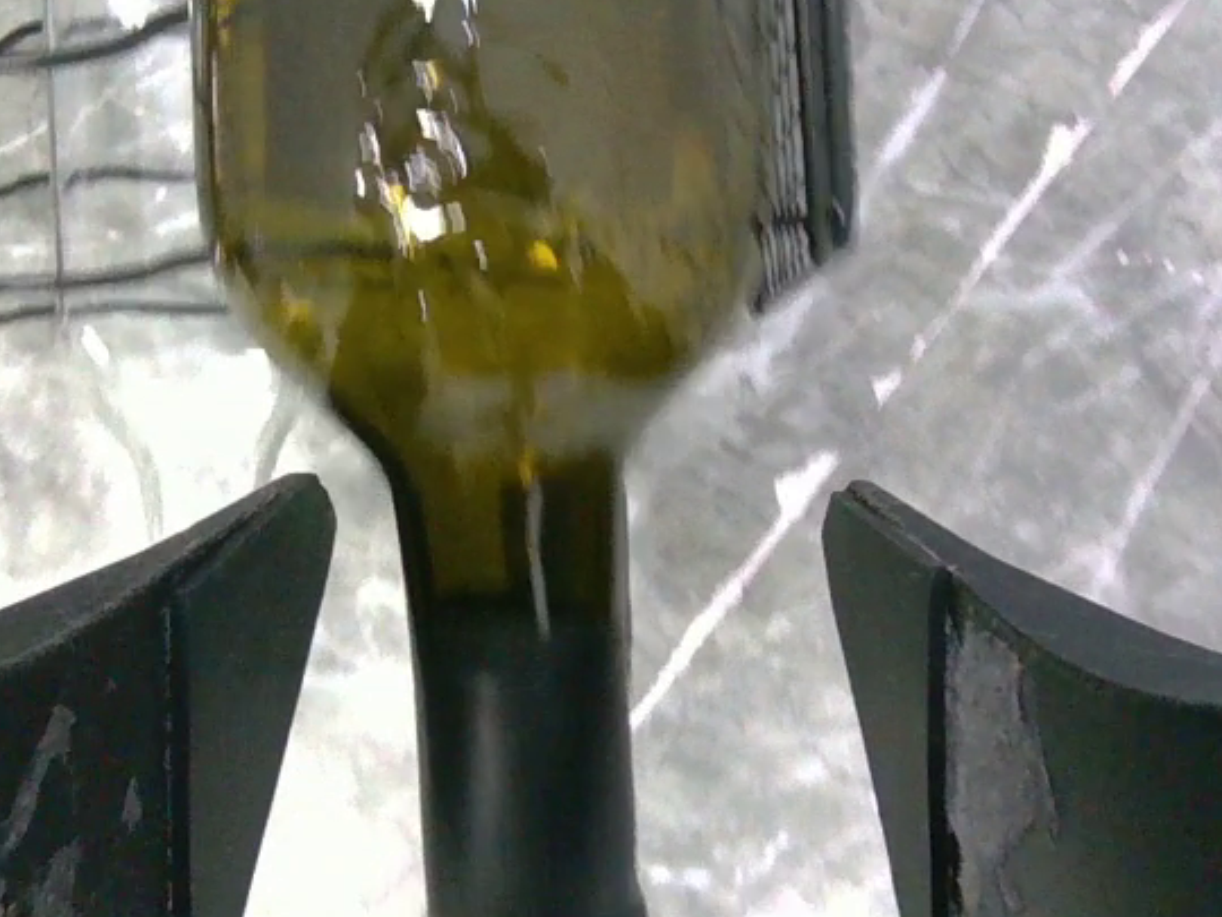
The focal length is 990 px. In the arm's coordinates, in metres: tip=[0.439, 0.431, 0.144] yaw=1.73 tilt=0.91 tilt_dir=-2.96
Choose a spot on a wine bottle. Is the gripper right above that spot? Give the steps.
Wine bottle: pixel (480, 100)
Going straight down, the gripper lands at: (577, 503)
Offset right in the image ≈ -0.008 m
Offset up in the image ≈ 0.047 m
Image right, in the arm's axes = (cos(yaw), sin(yaw)) = (cos(1.73), sin(1.73)) = (-0.159, 0.987)
Image up, in the arm's axes = (-sin(yaw), cos(yaw)) = (-0.987, -0.159)
Move = offset right × image right + offset up × image up = -0.008 × (-0.159, 0.987) + 0.047 × (-0.987, -0.159) = (-0.045, -0.015) m
New position = tip + move = (0.439, 0.431) + (-0.045, -0.015) = (0.394, 0.416) m
Length of the move = √((-0.045)² + (-0.015)²) = 0.047 m
Lined up (within 0.02 m)? 0.047 ≥ 0.02, so no
